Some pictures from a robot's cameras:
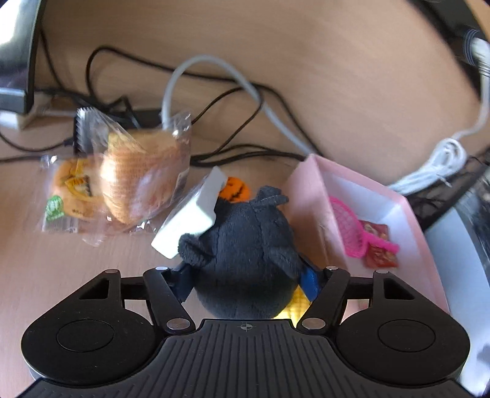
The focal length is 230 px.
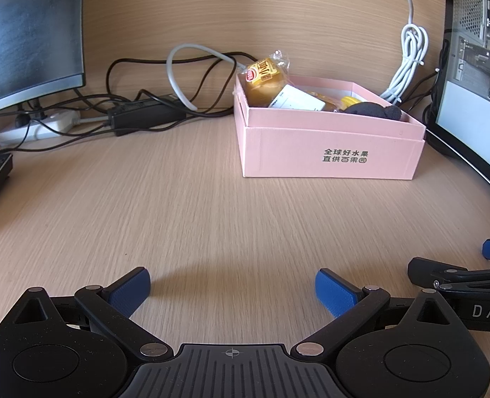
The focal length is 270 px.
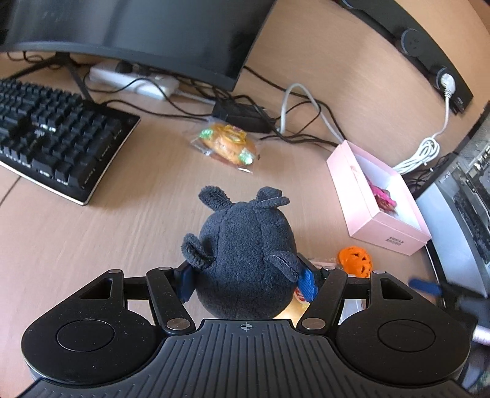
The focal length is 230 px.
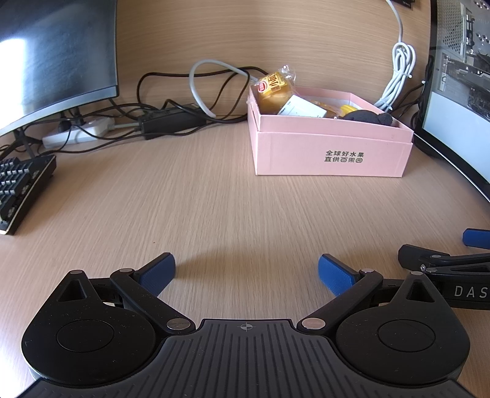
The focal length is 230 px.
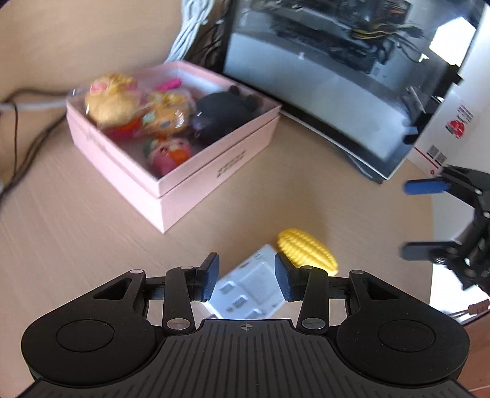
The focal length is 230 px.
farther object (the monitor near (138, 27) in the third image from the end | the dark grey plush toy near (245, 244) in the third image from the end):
monitor
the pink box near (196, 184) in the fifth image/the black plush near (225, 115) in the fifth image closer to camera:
pink box
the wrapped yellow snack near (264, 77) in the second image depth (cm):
30.6
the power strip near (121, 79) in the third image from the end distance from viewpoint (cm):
33.1
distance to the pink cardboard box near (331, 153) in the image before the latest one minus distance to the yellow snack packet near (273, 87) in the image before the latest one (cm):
-5.9
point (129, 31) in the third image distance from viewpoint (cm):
21.7
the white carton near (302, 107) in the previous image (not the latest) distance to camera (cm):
25.8
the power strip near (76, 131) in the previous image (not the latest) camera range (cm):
35.2
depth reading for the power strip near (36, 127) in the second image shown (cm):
34.2
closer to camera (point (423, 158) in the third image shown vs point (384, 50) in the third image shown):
point (384, 50) in the third image shown
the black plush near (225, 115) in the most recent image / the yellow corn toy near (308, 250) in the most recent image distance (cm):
16.5
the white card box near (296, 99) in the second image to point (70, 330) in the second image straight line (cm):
27.6
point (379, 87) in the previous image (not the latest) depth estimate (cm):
37.8
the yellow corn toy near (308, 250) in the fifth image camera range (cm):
19.3
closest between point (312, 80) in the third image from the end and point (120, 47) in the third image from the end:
point (120, 47) in the third image from the end
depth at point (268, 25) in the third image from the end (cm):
32.1
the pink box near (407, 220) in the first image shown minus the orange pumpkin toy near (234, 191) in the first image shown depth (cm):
7.7
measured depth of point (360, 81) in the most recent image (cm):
27.9
